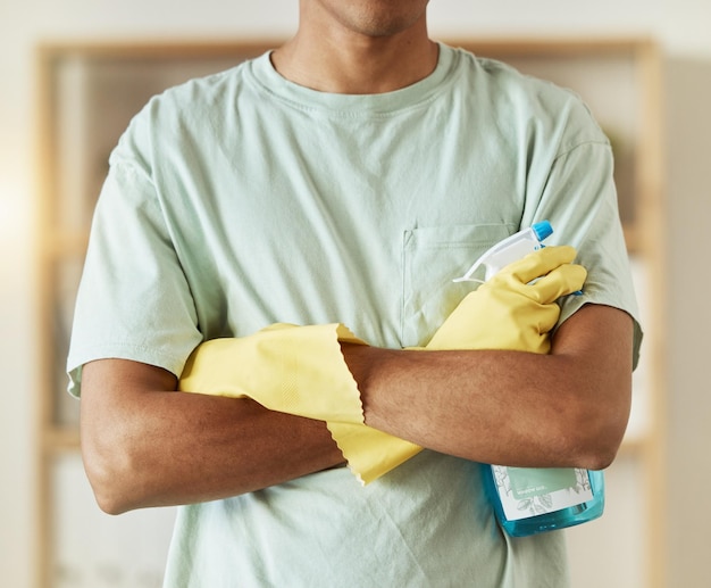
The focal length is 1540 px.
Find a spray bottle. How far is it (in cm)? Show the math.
Pixel: (536, 485)
Endpoints: (509, 237), (548, 530)
Size in the image = sqrt((548 - 509)**2 + (530 - 237)**2) = 296 px
Physical size ~ 26.8 cm
Distance from the camera = focal length * physical size / size in the image = 1540 * 26.8 / 296 = 139.4 cm
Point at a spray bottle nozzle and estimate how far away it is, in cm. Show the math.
Pixel: (509, 250)
Endpoints: (454, 281), (550, 225)
Size in the image = sqrt((550 - 454)**2 + (281 - 225)**2) = 111 px
Physical size ~ 10.1 cm
Distance from the camera = focal length * physical size / size in the image = 1540 * 10.1 / 111 = 140.1 cm
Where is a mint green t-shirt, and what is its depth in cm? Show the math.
Pixel: (354, 259)
Endpoints: (295, 587), (368, 96)
Size in the image = sqrt((368 - 295)**2 + (587 - 96)**2) = 496 px
Physical size ~ 47.0 cm
Distance from the camera = focal length * physical size / size in the image = 1540 * 47.0 / 496 = 145.9 cm
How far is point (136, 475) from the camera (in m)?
1.365
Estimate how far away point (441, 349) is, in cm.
138.9
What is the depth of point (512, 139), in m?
1.491
